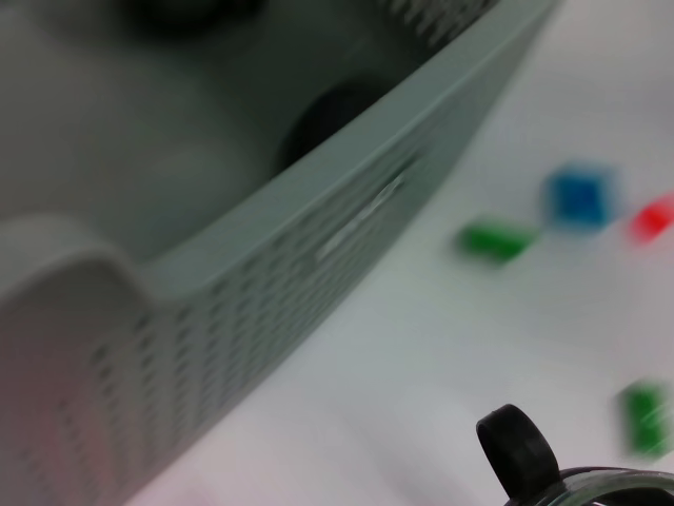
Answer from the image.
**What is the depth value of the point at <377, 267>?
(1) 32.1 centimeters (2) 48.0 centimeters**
1

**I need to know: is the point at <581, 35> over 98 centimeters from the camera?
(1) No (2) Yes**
1

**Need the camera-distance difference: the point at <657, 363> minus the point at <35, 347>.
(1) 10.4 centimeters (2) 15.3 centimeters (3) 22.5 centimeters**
3

